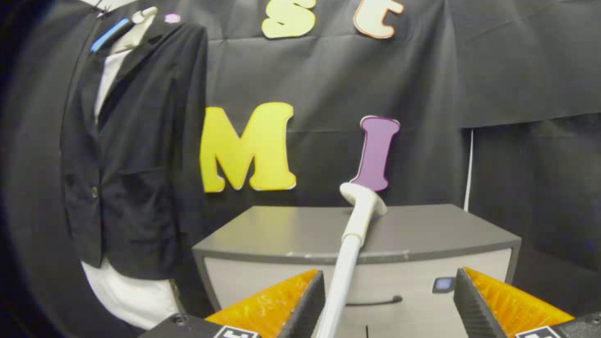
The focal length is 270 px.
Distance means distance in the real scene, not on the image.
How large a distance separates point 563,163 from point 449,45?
0.639 m

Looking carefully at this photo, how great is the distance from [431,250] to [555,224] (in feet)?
1.412

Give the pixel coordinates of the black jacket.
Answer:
(132, 150)

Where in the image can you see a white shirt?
(128, 298)

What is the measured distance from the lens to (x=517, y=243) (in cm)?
28.2

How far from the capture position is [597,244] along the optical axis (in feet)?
0.862

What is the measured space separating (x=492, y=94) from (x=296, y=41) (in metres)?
0.679

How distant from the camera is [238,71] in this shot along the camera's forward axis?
0.843 m

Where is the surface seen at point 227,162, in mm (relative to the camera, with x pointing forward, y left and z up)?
(843, 243, 24)

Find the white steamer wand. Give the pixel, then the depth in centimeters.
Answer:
[346,265], 31.0 centimeters

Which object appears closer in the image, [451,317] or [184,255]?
[451,317]

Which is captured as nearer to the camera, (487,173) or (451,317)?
(451,317)

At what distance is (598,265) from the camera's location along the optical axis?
0.245 m

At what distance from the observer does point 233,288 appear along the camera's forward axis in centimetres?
36.9

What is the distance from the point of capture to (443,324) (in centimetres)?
31.3

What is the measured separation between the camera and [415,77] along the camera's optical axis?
2.605 feet

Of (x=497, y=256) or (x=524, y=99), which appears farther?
(x=524, y=99)

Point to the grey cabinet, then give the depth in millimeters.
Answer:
[362,306], 332 millimeters

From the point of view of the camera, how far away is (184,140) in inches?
18.75

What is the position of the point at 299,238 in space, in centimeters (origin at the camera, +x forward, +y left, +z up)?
(42.1, 0.7, -12.8)

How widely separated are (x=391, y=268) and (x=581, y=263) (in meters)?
0.497
